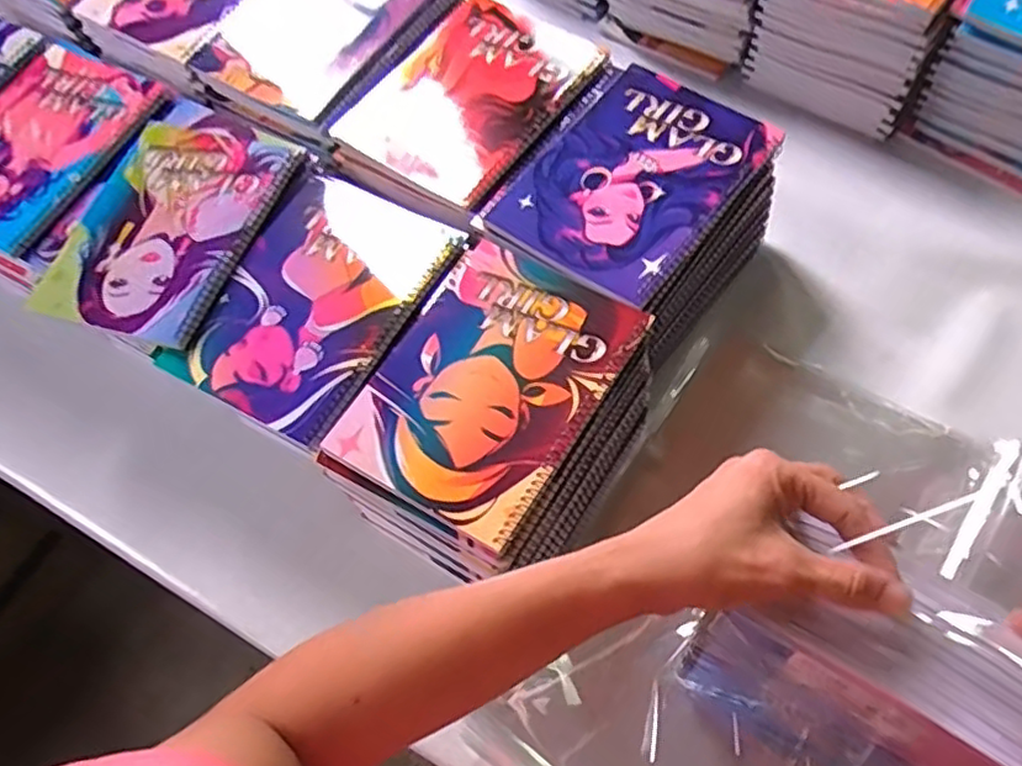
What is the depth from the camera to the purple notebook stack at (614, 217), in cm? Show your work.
Edge pixels: (733, 108), (584, 280)
True size parallel to the image plane ~ 19.1 cm
Size in pixels = sqrt((733 - 584)**2 + (280 - 108)**2) = 228 px
Focal length ~ 700 px
Depth = focal length * true size / size in pixels = 700 * 19.1 / 228 = 58.6 cm
